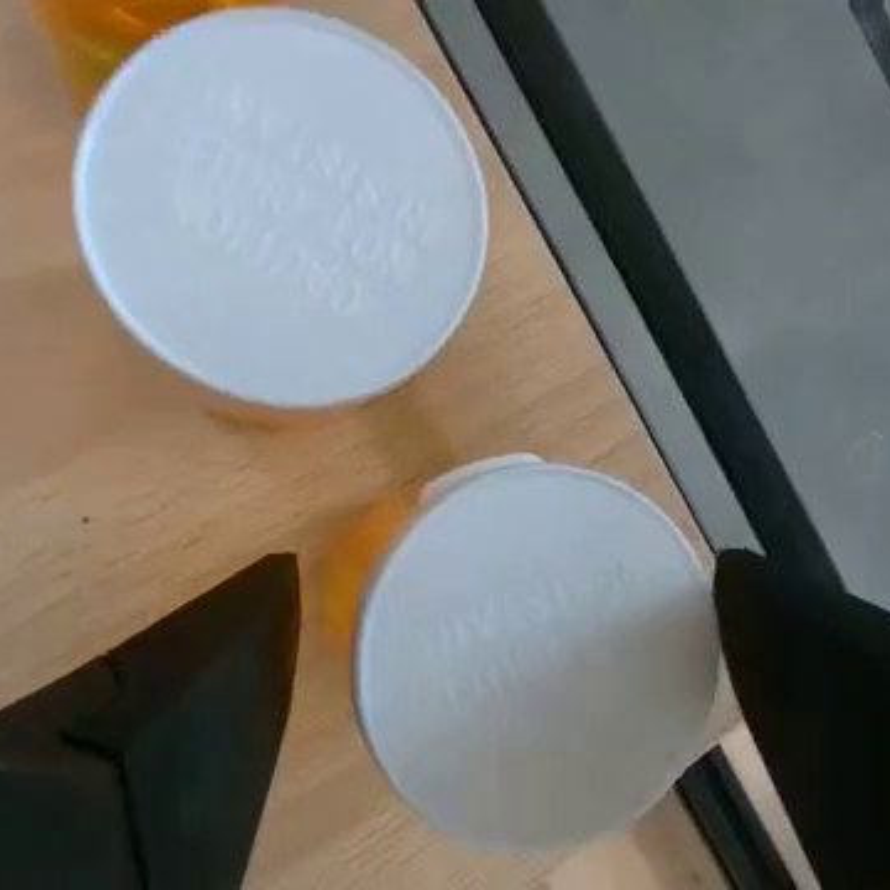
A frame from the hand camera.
breadth of the round white cap near (283, 201) - 4.5 centimetres
